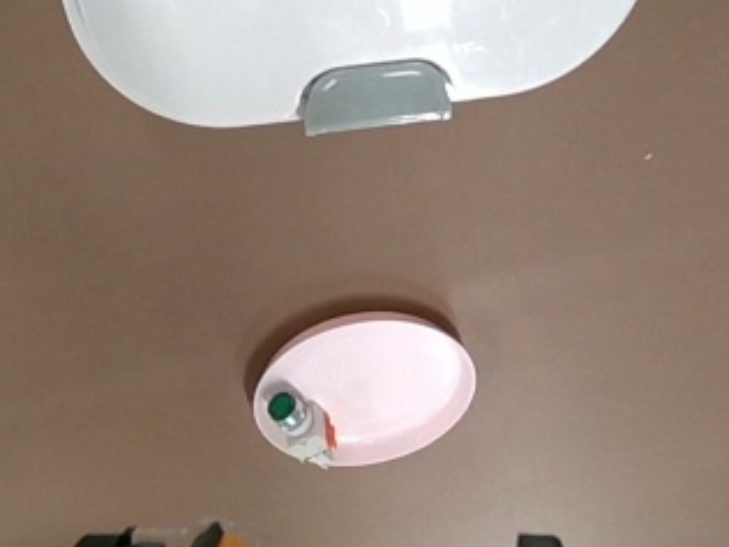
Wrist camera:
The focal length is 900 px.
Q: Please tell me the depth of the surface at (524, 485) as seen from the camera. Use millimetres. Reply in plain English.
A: From the lens, the surface at (524, 485) is about 903 millimetres away.
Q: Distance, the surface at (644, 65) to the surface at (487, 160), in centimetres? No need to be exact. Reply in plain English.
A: The distance of the surface at (644, 65) from the surface at (487, 160) is about 12 centimetres.
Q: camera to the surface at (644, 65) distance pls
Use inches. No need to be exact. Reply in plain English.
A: The estimated depth of the surface at (644, 65) from the camera is 23 inches.
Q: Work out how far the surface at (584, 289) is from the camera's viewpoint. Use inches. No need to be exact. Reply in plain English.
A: The camera is separated from the surface at (584, 289) by 28 inches.
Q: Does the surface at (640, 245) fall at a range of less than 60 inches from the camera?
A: yes
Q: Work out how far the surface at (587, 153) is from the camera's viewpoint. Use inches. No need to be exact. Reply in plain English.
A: The surface at (587, 153) lies at roughly 24 inches from the camera.
